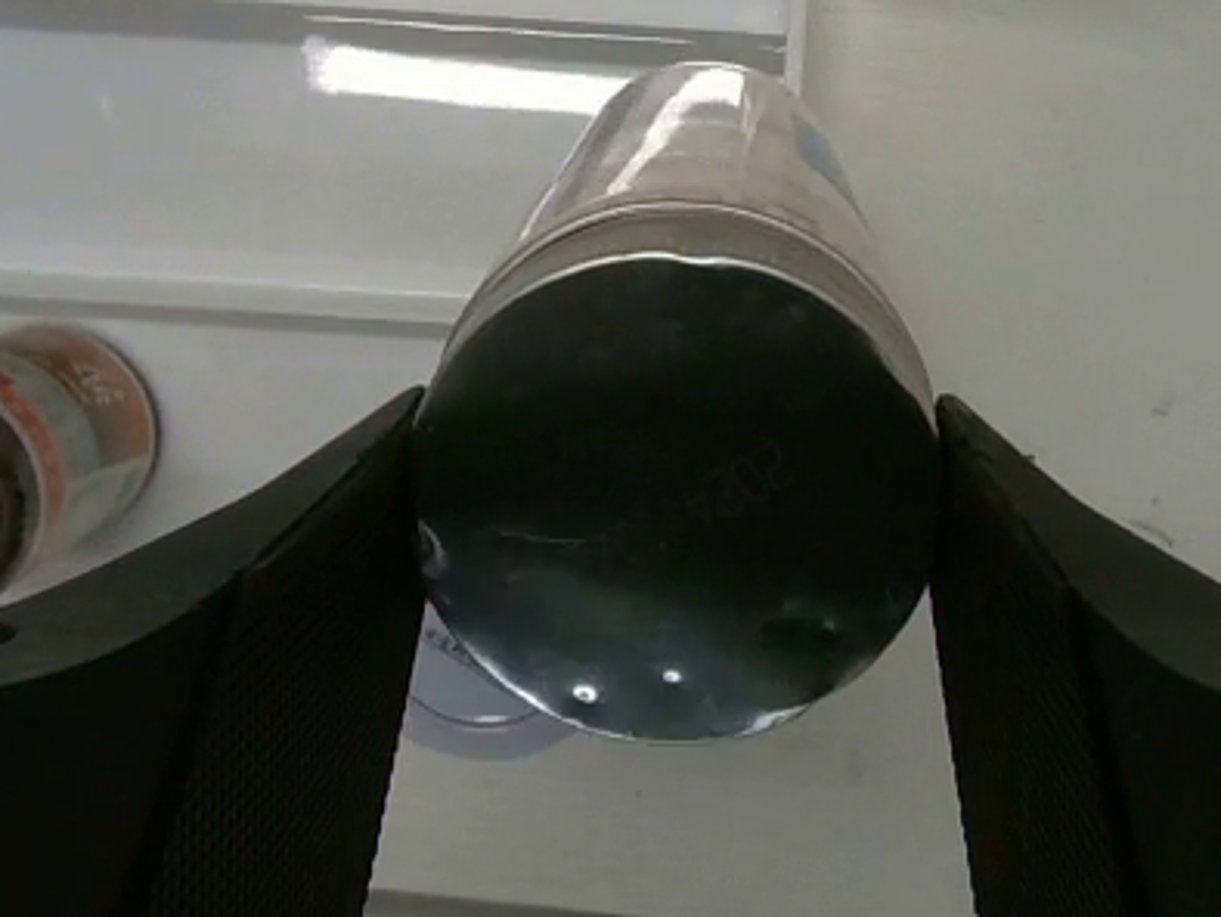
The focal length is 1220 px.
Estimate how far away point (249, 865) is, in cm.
9.1
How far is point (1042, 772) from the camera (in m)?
0.090
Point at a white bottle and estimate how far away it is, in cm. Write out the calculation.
Position in the image: (674, 302)
Opposite edges: (423, 401), (931, 401)
Span in the image = 931 - 423 = 508 px
Physical span ≈ 5.2 cm
Depth = focal length × physical span / span in the image = 1220 × 5.2 / 508 = 12.5 cm
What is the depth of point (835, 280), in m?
0.125
